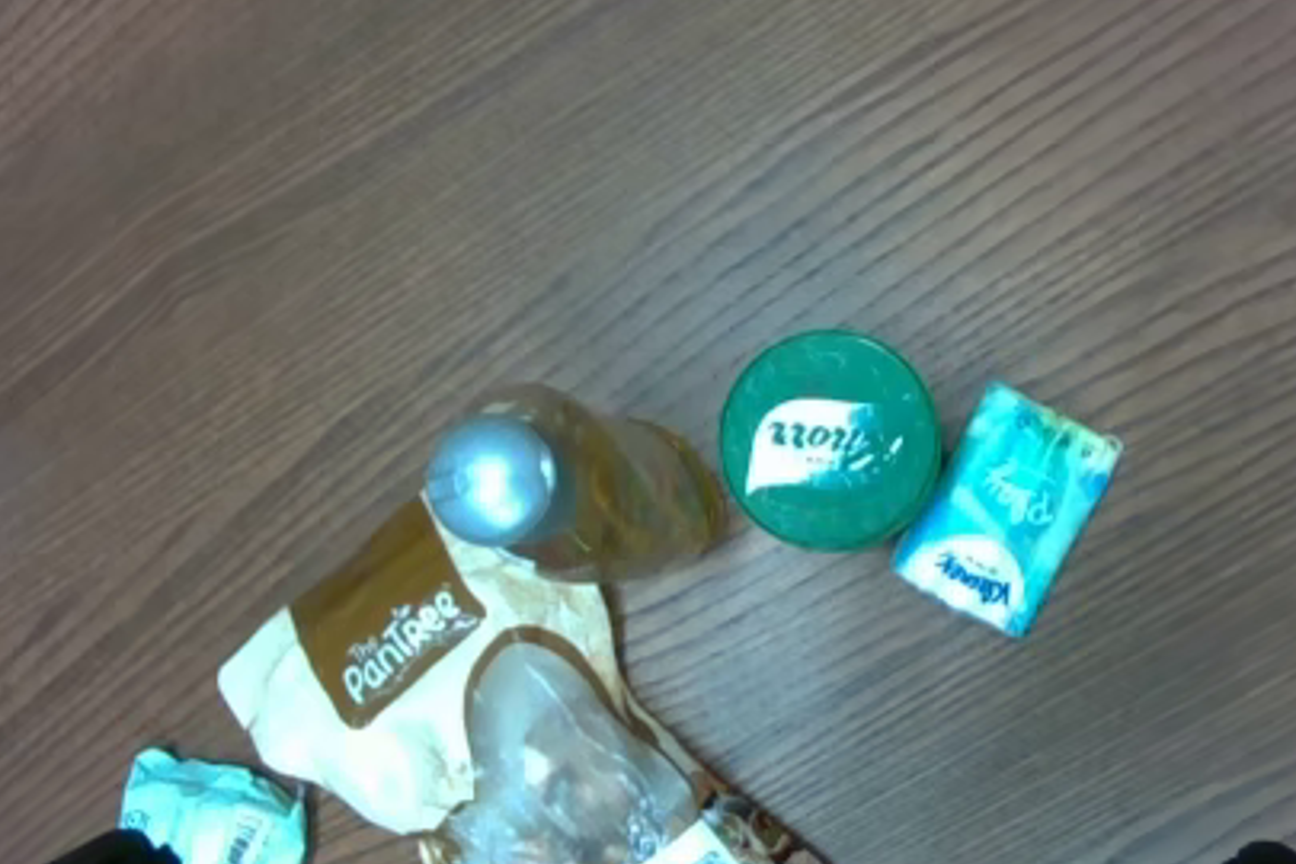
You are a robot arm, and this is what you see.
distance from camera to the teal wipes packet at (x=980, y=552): 35.2 cm
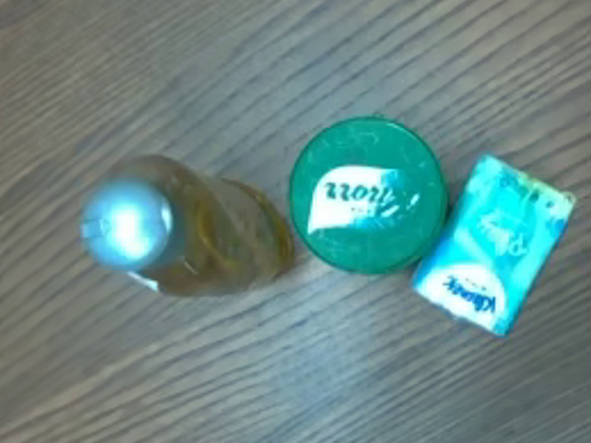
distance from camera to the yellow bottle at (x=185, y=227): 24.3 cm
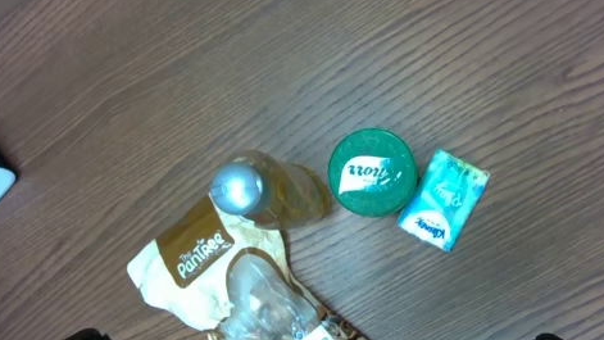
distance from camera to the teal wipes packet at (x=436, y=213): 35.1 cm
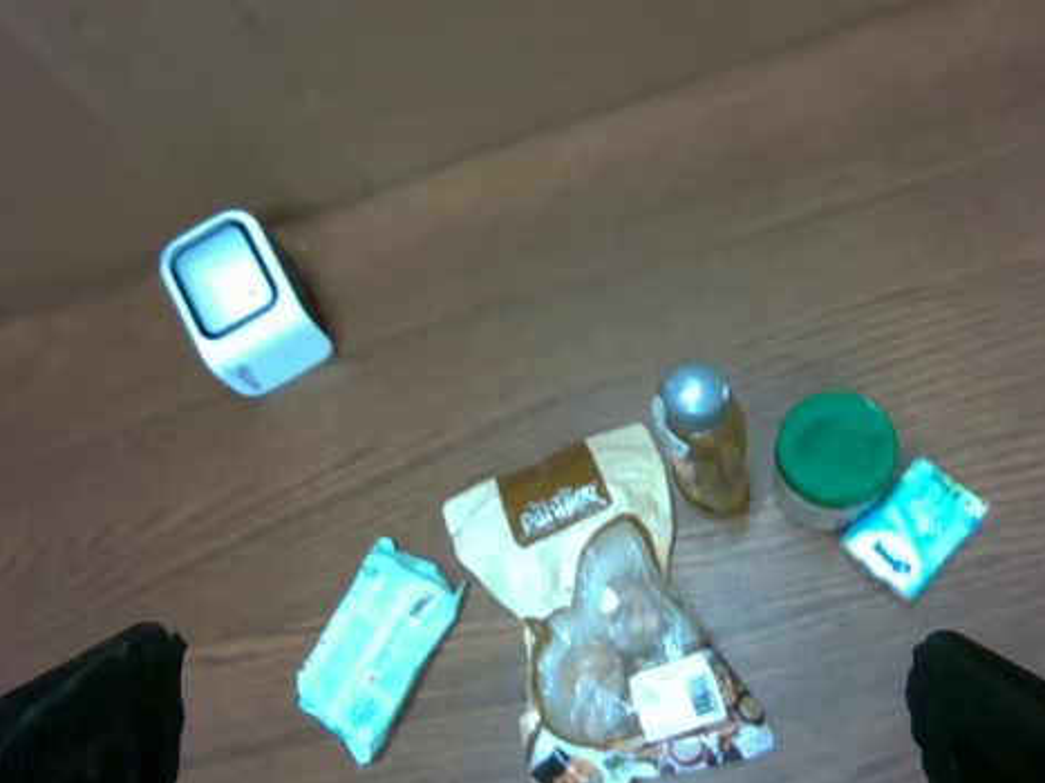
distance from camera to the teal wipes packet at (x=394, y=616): 49.3 cm
